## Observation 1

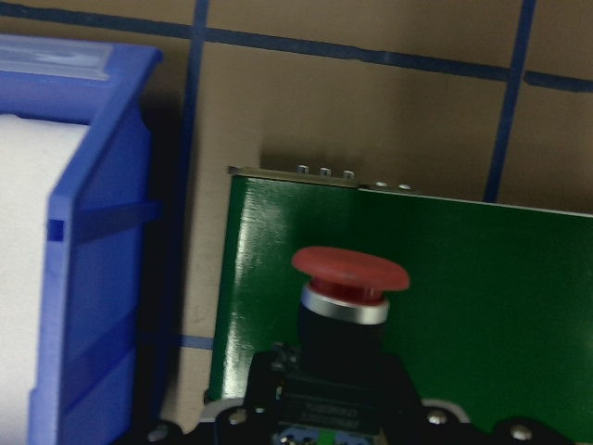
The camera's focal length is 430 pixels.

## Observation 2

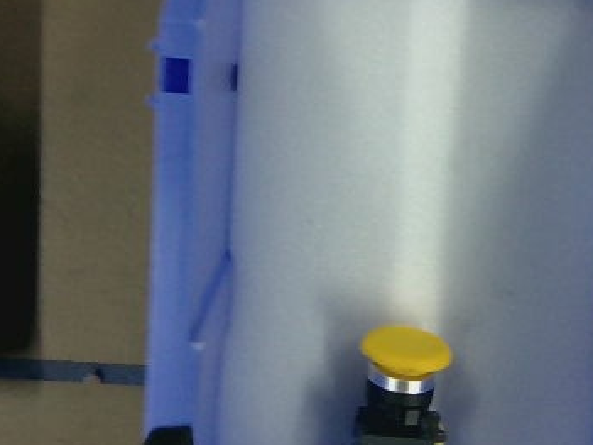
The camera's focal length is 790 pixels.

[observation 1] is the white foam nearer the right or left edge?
Left
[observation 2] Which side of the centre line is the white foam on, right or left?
Right
